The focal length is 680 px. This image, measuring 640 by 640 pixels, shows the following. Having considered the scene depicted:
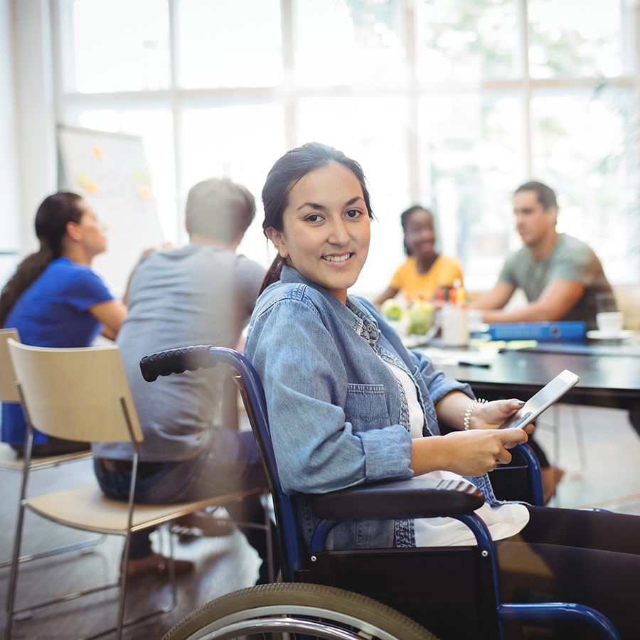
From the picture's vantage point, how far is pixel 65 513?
1445 millimetres

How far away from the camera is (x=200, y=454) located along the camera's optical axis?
159 centimetres

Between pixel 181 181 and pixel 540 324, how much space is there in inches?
59.5

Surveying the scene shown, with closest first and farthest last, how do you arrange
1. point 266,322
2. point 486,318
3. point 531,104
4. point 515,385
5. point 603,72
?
1. point 266,322
2. point 515,385
3. point 603,72
4. point 486,318
5. point 531,104

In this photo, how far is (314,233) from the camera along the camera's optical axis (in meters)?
0.94

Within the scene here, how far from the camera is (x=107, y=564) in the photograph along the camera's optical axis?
2107 mm

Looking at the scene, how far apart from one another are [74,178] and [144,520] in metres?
2.35

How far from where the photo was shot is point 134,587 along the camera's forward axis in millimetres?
1909

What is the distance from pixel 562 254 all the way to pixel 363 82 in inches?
35.5

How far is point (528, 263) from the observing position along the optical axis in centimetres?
259

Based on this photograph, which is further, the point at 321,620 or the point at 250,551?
the point at 250,551

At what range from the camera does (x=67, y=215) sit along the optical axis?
7.11ft

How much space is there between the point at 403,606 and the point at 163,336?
0.99 meters

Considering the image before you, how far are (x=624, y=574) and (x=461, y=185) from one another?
4.42 metres

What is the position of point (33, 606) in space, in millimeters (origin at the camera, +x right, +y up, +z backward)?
(-753, -751, -1775)

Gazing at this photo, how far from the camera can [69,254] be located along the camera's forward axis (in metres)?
2.22

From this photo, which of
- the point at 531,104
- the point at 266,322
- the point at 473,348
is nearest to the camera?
the point at 266,322

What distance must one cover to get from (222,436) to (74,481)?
5.73ft

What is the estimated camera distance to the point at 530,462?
106cm

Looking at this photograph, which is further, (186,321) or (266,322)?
(186,321)

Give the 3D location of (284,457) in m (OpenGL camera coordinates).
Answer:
(-0.04, -0.17, -0.82)

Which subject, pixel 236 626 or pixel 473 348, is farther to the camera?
pixel 473 348

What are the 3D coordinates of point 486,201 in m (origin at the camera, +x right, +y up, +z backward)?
(1.24, 0.88, -5.01)
